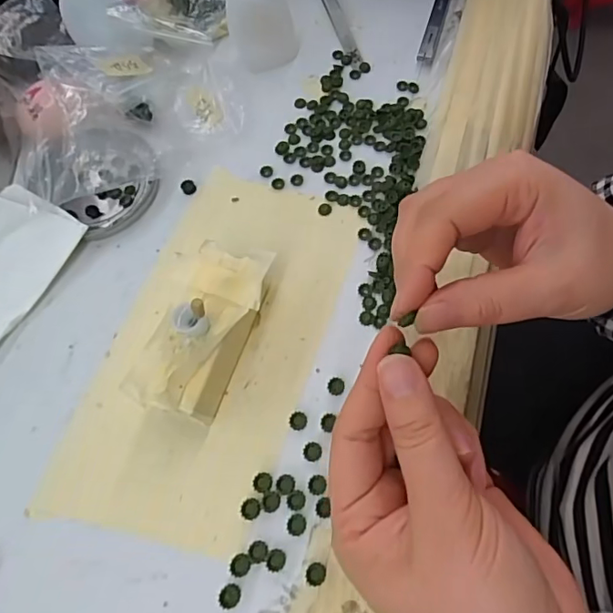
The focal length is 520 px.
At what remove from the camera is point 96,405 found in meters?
0.304

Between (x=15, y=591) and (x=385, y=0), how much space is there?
0.424 metres

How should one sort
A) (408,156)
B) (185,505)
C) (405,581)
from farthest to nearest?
(408,156), (185,505), (405,581)

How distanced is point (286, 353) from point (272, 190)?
104 mm

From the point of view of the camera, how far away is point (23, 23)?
35.9 cm

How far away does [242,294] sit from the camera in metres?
0.274

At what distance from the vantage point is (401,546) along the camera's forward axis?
0.195 m

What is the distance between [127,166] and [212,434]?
180 millimetres

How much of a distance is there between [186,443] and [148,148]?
7.32 inches

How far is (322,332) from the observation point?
29.7 centimetres

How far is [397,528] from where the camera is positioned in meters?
0.200

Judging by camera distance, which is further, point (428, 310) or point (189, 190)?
point (189, 190)

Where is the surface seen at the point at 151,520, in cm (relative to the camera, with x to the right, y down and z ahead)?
(-6.9, 9.5, 28.2)

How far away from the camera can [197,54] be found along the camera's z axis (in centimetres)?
36.7

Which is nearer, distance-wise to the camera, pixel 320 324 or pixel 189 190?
pixel 320 324

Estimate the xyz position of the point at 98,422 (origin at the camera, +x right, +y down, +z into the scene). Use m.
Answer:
(-0.102, 0.053, 0.301)

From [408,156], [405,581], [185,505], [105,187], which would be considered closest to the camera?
[405,581]

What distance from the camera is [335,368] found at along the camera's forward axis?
0.289 m

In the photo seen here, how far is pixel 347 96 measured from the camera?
34.0cm

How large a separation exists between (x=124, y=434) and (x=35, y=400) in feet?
0.175

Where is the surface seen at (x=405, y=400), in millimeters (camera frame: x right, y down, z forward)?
(38, 31, 195)

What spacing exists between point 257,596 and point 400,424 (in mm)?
123

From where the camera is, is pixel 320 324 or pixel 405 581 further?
pixel 320 324
